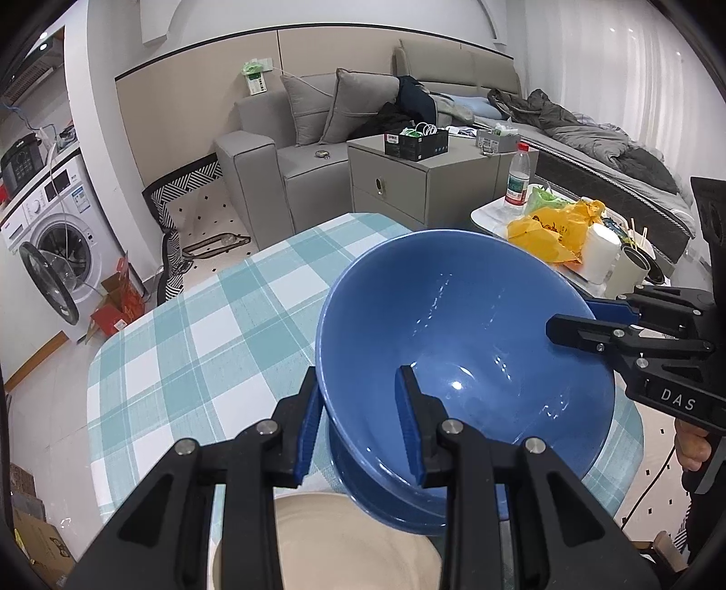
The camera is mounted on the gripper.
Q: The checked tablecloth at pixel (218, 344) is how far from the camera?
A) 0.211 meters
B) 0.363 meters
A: B)
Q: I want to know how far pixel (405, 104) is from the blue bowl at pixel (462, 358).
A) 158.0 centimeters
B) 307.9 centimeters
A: A)
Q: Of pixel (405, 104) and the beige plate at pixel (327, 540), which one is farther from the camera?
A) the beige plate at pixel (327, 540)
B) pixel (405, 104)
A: B)
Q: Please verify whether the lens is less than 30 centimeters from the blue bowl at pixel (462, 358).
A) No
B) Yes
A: B)
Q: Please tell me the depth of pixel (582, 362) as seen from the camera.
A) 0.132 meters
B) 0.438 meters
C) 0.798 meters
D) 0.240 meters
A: A)
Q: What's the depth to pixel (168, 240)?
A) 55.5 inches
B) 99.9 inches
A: A)
